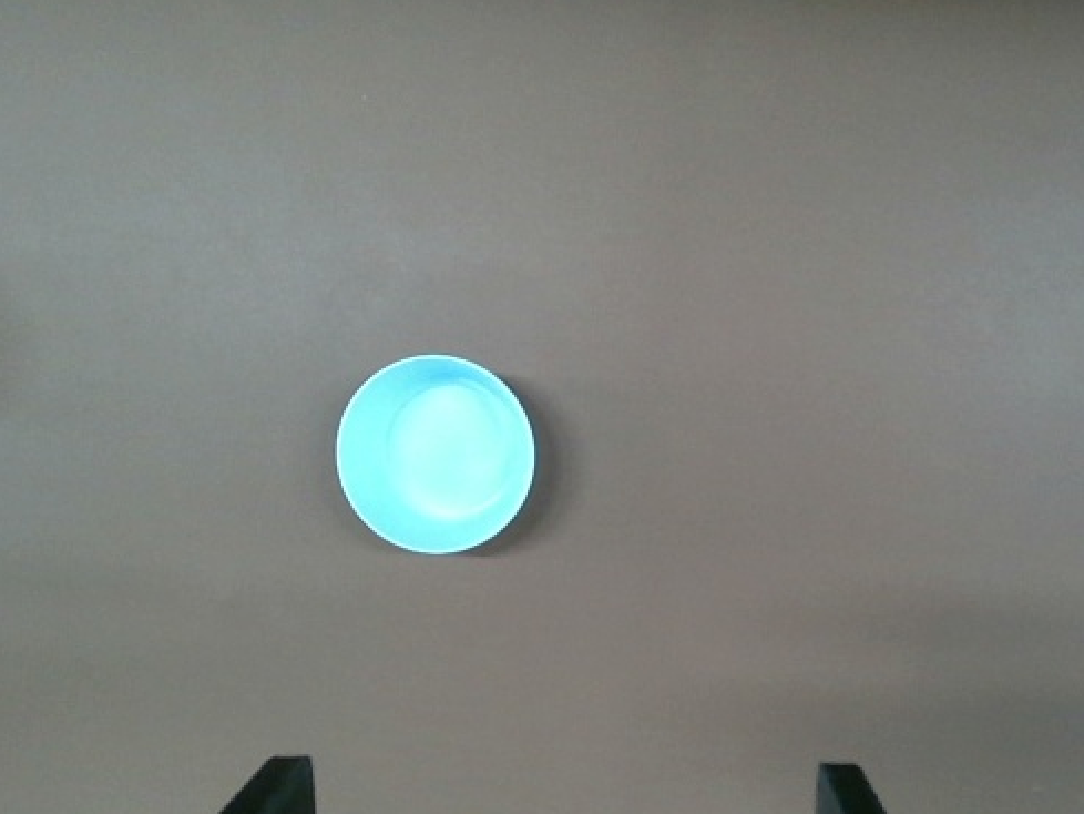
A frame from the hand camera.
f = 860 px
Is the blue bowl's width under 21 centimetres? Yes or no? Answer: Yes
Camera distance of the blue bowl? In centimetres, please. Just the number. Answer: 55.6
